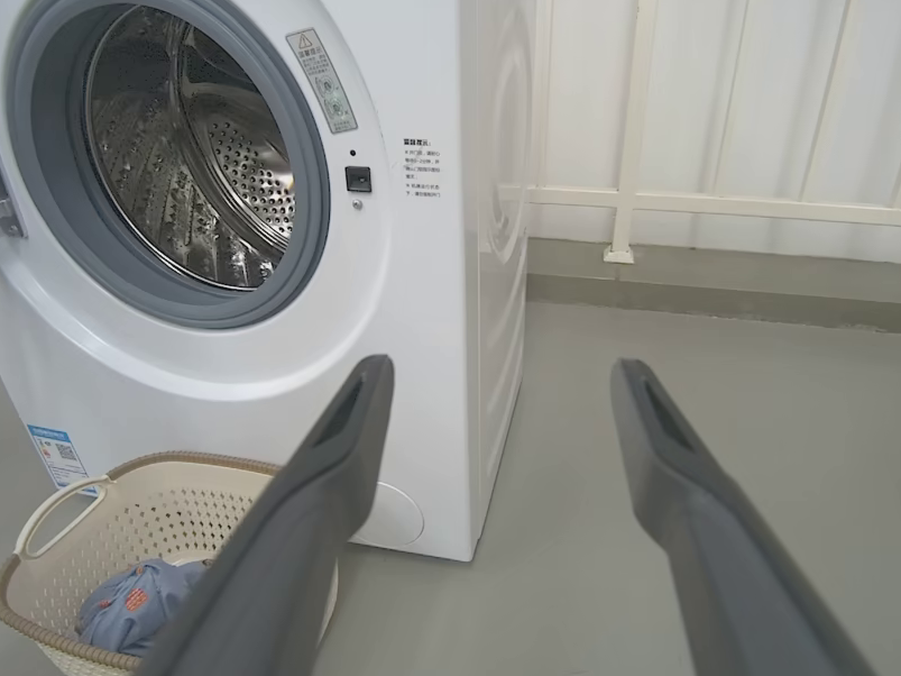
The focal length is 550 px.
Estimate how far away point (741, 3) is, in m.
1.07
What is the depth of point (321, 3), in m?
0.40
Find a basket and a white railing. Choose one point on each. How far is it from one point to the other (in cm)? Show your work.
Basket: pixel (138, 519), depth: about 60.2 cm
White railing: pixel (835, 203), depth: about 117.3 cm
Gap in the image plane: about 122.1 cm
Depth gap = 117.3 - 60.2 = 57.1 cm
Straight-line distance = sqrt(gap in the image plane^2 + depth gap^2) = sqrt(122.1^2 + 57.1^2) = 134.8 cm
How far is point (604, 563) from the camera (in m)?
0.63
